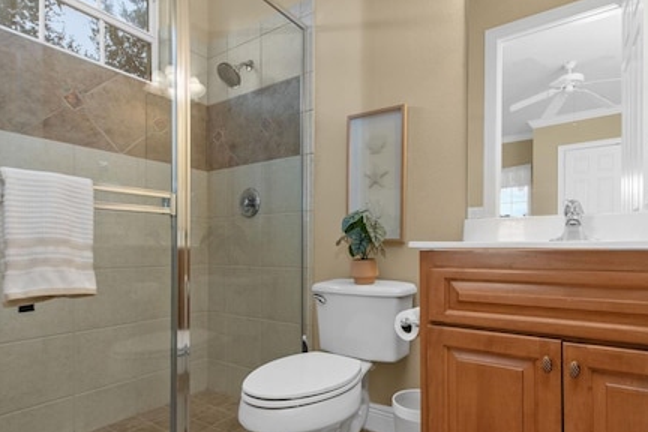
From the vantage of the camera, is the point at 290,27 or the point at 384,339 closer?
the point at 384,339

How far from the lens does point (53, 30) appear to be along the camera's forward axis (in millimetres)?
1767

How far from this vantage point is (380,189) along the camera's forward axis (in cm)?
188

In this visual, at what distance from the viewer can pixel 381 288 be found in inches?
63.6

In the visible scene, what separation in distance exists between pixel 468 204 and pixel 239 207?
1075mm

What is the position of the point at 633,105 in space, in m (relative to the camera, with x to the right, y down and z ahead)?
(0.99, -0.35, 1.28)

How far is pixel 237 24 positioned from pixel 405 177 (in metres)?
1.13

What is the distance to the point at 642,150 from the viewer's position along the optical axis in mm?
1229

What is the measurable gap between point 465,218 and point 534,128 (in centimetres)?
41

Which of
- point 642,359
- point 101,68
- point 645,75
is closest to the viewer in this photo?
point 642,359

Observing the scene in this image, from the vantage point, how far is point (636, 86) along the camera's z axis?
4.16 feet

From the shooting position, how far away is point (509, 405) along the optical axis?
0.93 m

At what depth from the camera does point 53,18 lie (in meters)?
1.77

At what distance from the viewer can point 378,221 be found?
1843mm

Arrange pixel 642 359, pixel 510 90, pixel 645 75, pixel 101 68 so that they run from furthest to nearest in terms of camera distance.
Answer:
pixel 101 68, pixel 510 90, pixel 645 75, pixel 642 359

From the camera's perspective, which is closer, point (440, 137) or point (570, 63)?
point (570, 63)

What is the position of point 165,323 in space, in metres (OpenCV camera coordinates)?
(-0.66, 0.46, 1.73)

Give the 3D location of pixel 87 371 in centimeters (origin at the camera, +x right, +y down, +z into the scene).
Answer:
(-100, 66, 174)

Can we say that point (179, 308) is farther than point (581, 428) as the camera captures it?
Yes

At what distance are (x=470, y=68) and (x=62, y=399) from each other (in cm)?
213

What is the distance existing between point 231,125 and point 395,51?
83cm

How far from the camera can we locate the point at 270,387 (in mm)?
1234

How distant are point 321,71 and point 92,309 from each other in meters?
1.54
